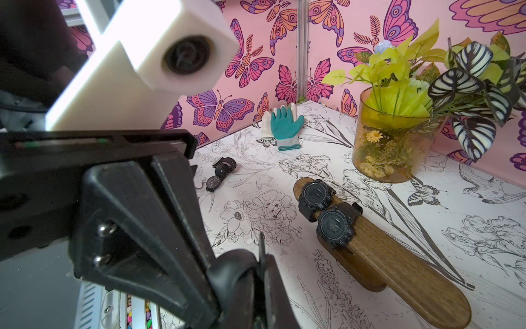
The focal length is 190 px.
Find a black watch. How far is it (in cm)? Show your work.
Pixel: (225, 165)
Opposite edges: (206, 186), (231, 158)
Span in pixels = sqrt((231 - 206)^2 + (186 - 158)^2) = 38 px
Real span ≈ 10.1 cm
Distance from the camera = focal length * real span / span in pixels = 190 * 10.1 / 38 = 50.5 cm
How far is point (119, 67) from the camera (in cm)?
7.2
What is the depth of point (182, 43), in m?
0.07
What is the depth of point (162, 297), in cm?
8.5
